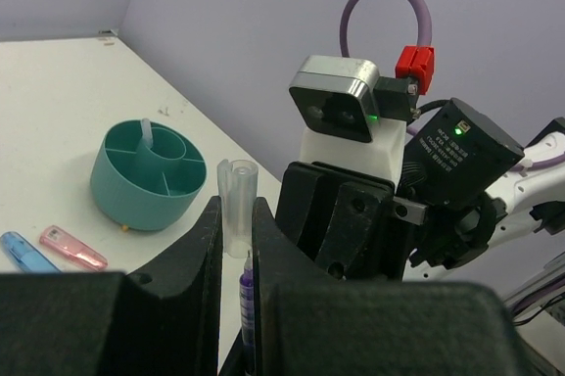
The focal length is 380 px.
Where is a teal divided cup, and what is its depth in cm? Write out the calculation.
Location: (144, 185)
Endpoints: (122, 224), (170, 128)
Span in pixels = √((170 - 122)² + (224 - 128)²) = 107 px
True span ≈ 14.6 cm
Distance = focal length · true span / span in pixels = 380 · 14.6 / 107 = 51.9 cm
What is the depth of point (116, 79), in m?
0.78
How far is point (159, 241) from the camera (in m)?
0.54
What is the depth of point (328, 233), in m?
0.18
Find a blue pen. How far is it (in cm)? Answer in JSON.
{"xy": [28, 258], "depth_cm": 42.1}
